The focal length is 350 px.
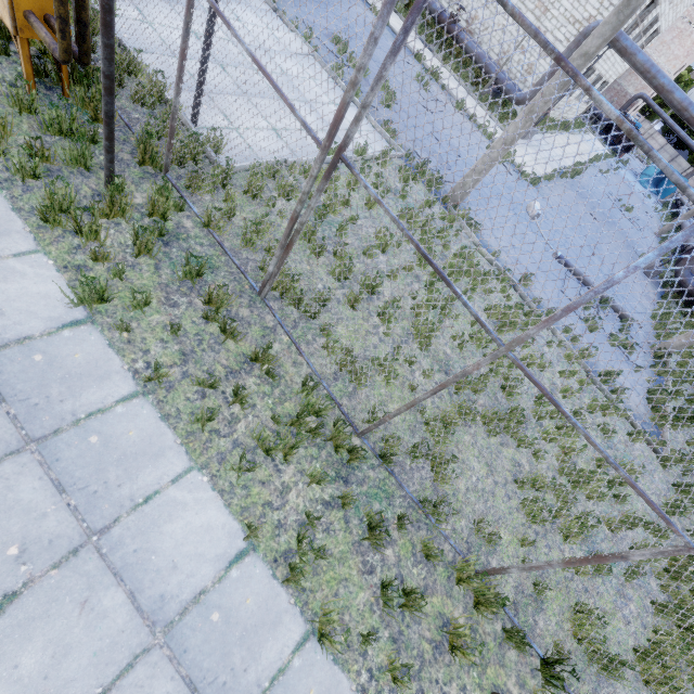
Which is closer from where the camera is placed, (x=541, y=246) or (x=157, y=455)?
(x=157, y=455)

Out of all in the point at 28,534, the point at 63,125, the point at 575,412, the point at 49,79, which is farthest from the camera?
the point at 575,412

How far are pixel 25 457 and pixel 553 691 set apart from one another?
21.7ft

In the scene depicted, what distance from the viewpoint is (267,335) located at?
488cm

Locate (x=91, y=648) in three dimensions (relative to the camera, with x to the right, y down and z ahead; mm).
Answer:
(-1982, 2344, 2693)

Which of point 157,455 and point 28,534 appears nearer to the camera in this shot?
point 28,534

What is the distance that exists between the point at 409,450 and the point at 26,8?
7371mm

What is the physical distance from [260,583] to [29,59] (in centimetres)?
705

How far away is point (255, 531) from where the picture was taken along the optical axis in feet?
11.4

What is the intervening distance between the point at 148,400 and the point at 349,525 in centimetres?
271

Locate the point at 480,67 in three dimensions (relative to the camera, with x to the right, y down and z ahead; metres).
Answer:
(7.54, -15.72, 19.53)

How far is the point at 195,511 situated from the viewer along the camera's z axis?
11.4 feet

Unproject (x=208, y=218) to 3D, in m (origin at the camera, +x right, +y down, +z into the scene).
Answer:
(-2.03, -1.88, 5.09)

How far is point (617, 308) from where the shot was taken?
1262 cm

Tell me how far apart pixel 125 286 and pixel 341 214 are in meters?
4.44

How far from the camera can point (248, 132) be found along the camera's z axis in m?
6.98

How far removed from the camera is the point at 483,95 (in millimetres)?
18781

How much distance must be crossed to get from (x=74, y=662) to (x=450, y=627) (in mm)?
3766

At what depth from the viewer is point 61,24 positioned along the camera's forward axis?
12.4 ft

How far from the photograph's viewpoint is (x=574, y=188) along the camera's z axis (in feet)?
66.7

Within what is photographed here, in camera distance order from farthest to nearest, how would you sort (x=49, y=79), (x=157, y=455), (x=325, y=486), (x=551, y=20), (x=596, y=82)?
(x=596, y=82) → (x=551, y=20) → (x=49, y=79) → (x=325, y=486) → (x=157, y=455)

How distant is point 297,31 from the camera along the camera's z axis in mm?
10430

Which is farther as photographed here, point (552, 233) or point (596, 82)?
point (596, 82)
